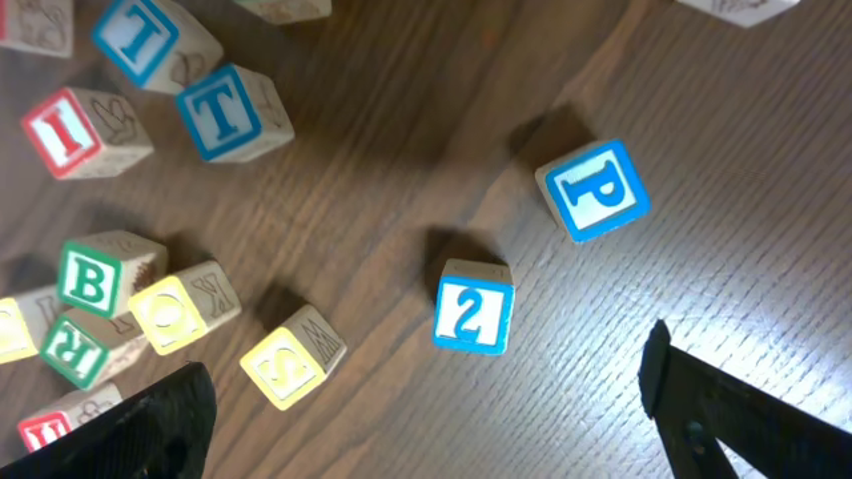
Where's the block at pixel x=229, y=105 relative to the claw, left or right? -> left
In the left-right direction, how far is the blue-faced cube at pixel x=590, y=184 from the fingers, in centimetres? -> right by 6.1 centimetres
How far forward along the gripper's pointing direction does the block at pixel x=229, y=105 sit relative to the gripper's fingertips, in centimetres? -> 10.5 centimetres
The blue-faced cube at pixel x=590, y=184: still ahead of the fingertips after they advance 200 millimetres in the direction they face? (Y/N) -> N
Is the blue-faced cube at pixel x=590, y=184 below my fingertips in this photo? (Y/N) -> N
